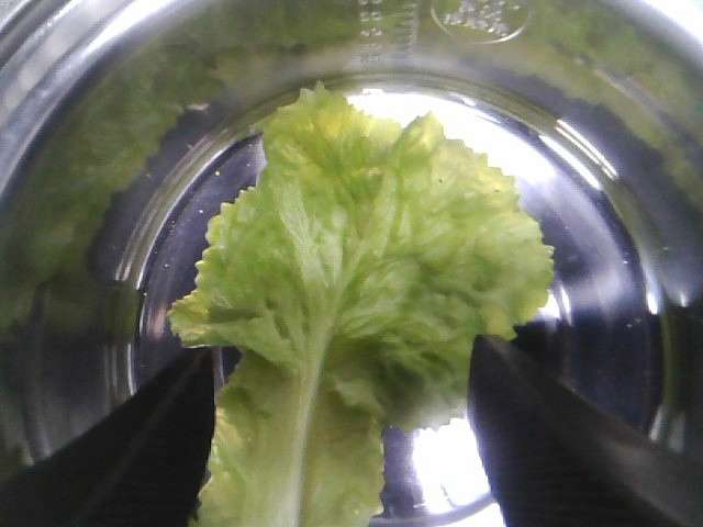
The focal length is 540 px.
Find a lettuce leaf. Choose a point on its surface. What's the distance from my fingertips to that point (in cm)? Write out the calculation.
Where the fingertips would meet: pixel (340, 374), depth ≈ 12.0 cm
Lettuce leaf: pixel (363, 253), depth ≈ 13.1 cm
Forward = object depth - fingertip depth = 13.1 - 12.0 = 1.1 cm
Right of the fingertips ≈ 0.6 cm
Down from the fingertips ≈ -2.7 cm
Straight-line distance = sqrt(forward^2 + right^2 + down^2) = sqrt(1.1^2 + 0.6^2 + (-2.7)^2) = 3.0 cm
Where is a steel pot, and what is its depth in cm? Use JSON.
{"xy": [659, 165], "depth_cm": 13.7}
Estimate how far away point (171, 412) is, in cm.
9.1
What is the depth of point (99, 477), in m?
0.069
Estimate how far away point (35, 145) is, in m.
0.144
